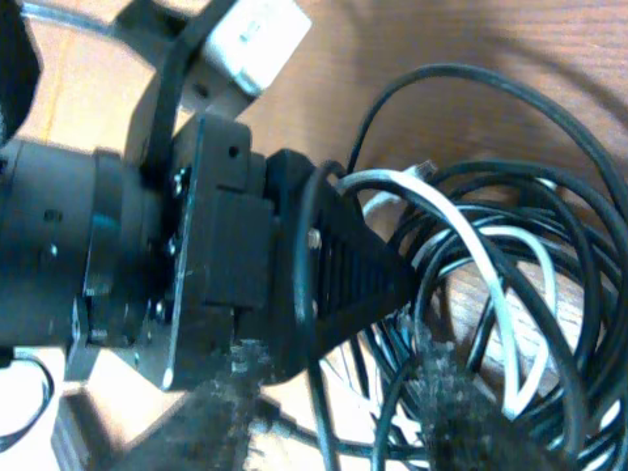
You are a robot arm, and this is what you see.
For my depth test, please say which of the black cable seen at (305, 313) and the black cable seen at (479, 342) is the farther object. The black cable seen at (479, 342)
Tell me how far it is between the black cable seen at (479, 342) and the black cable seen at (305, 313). ~82 mm
